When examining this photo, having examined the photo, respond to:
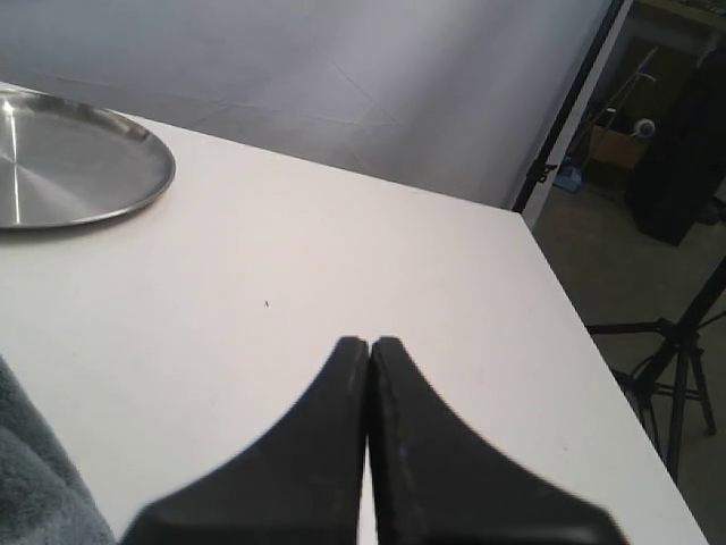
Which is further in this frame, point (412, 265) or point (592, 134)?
point (592, 134)

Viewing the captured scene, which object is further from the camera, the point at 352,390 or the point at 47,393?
the point at 47,393

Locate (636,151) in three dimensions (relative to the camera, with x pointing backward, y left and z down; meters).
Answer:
(-3.314, -1.613, -0.577)

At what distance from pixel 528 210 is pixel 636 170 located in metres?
2.471

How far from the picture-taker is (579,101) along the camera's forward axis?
104.2 centimetres

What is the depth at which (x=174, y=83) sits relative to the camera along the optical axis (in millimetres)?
1051

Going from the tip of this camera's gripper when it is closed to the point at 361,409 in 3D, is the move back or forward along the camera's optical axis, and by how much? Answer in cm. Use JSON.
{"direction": "back", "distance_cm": 3.0}

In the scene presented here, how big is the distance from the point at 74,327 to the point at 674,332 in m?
1.232

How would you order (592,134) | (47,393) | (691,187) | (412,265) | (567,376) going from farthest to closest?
(592,134) > (691,187) > (412,265) > (567,376) > (47,393)

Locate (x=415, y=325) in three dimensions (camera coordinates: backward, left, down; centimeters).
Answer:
(-45.4, -4.3, 6.1)

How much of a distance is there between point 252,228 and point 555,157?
2.551ft

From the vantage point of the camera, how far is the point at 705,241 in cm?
305.2

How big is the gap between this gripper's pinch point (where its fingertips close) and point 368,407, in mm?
22

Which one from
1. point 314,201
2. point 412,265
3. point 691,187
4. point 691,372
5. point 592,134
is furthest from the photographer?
point 592,134

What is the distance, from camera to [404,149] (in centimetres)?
110.4

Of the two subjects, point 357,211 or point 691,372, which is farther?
point 691,372

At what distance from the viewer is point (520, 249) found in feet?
2.072

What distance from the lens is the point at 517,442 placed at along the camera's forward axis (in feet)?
1.228

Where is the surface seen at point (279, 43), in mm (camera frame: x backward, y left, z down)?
(-1020, 151, -374)

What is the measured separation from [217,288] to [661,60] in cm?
339.0

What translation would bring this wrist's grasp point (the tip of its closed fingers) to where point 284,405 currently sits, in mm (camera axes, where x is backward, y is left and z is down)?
(-224, 50, 62)

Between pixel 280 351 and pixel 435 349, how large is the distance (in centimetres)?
12.3

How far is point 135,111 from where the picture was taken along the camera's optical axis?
1.073 m

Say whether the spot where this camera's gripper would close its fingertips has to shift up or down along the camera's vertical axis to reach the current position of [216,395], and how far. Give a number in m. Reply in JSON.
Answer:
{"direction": "down", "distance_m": 0.054}

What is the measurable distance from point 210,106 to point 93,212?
0.671m

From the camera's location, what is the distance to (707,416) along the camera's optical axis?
1.666m

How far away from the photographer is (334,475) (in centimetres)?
6.4
